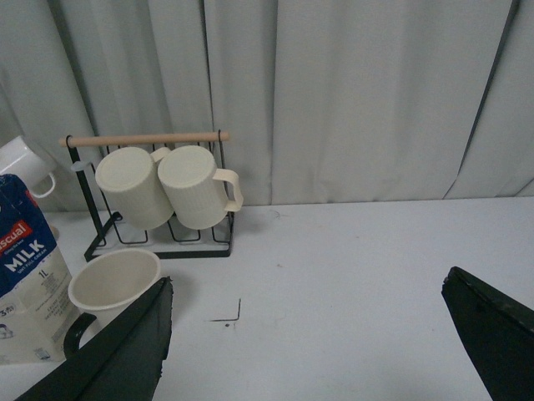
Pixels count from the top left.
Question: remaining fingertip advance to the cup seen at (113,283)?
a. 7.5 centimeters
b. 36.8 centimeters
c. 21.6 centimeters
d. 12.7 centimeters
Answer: c

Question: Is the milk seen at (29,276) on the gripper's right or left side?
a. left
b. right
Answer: a

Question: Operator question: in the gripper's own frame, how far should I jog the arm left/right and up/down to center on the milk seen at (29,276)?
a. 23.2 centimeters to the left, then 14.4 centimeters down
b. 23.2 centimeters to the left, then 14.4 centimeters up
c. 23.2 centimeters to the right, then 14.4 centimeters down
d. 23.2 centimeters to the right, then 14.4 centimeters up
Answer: a

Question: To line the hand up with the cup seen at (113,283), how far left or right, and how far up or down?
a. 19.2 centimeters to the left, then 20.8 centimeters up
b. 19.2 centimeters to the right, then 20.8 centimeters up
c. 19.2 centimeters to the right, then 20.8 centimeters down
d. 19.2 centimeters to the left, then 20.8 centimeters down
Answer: d

